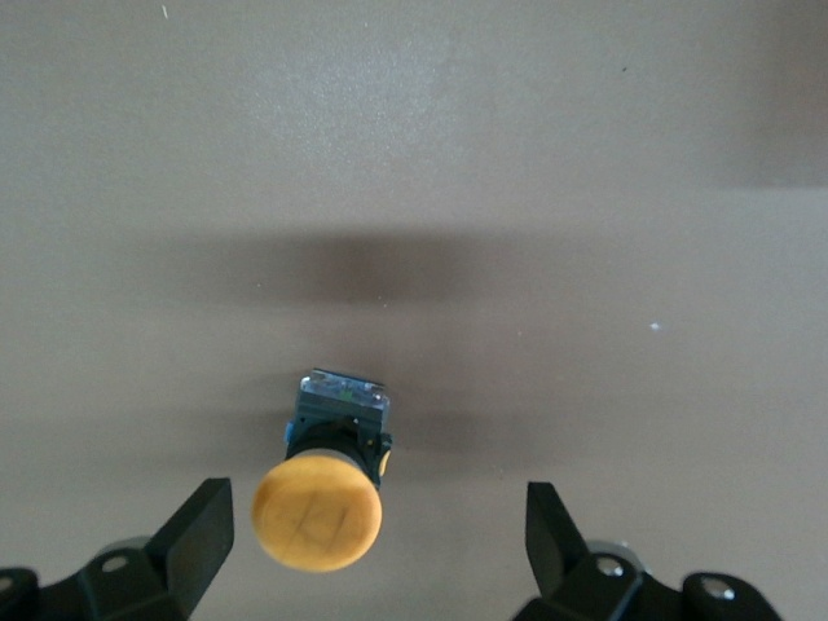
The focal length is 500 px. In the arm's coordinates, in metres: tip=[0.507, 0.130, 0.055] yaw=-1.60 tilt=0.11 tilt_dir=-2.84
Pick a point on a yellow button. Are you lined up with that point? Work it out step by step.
Yellow button: at (317, 510)
Going straight down, the gripper lands at: (384, 494)
Offset right in the image ≈ -0.018 m
Offset up in the image ≈ 0.008 m, ignoring height (the point only appears below the landing spot because of the viewpoint)
Image right, in the arm's axes = (cos(yaw), sin(yaw)) = (cos(-1.60), sin(-1.60)) = (-0.029, -1.000)
Image up, in the arm's axes = (-sin(yaw), cos(yaw)) = (1.000, -0.029)
Move = offset right × image right + offset up × image up = -0.018 × (-0.029, -1.000) + 0.008 × (1.000, -0.029) = (0.009, 0.018) m
Target = tip + move = (0.507, 0.130) + (0.009, 0.018) = (0.516, 0.148) m
Length of the move = √(0.009² + 0.018²) = 0.02012 m
Lined up (within 0.02 m)? 0.02012 ≥ 0.02, so no
